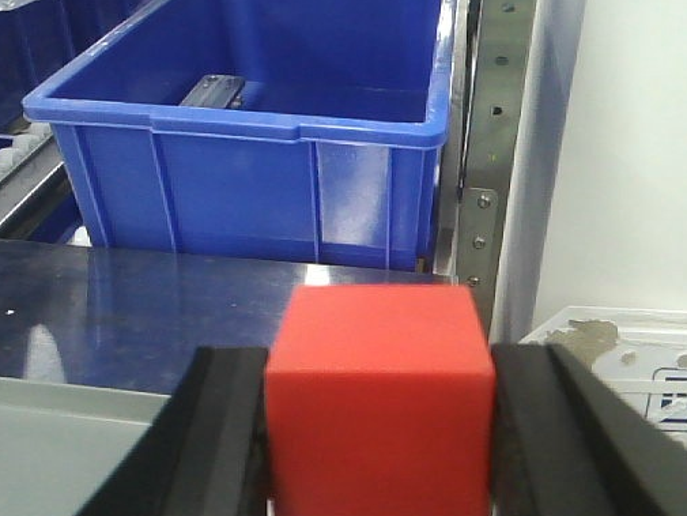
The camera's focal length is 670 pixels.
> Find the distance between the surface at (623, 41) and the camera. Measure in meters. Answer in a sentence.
The camera is separated from the surface at (623, 41) by 0.687 meters.
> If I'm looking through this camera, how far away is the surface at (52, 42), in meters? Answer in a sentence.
The camera is separated from the surface at (52, 42) by 0.951 meters.
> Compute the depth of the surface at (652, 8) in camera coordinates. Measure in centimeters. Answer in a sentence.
The camera is separated from the surface at (652, 8) by 66.5 centimeters.
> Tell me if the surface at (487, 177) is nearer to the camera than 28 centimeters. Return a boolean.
False
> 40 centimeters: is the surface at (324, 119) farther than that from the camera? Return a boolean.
True
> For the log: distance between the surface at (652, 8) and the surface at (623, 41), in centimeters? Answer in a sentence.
Measured point to point, the surface at (652, 8) and the surface at (623, 41) are 4.1 centimeters apart.
